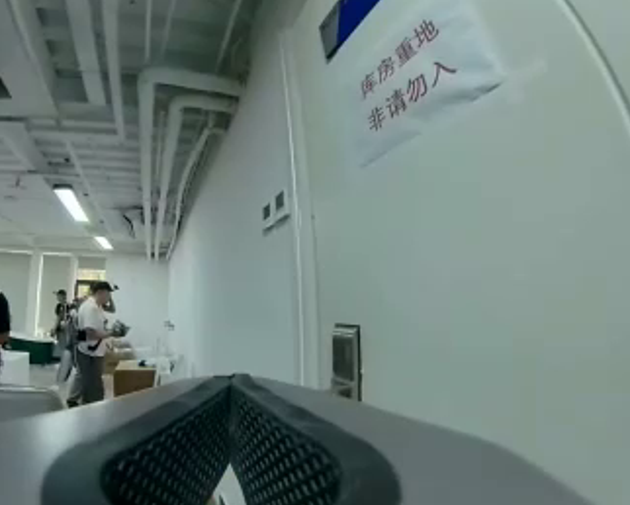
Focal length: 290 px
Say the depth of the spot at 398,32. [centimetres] It's 44.4 cm away.
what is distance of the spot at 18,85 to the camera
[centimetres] 93.5 cm, roughly.
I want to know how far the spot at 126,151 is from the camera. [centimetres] Estimated at 202.7 cm.
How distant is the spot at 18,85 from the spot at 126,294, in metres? About 3.197 m, straight-line.
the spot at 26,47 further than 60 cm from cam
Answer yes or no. yes
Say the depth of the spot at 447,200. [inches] Somewhere near 15.8 in.
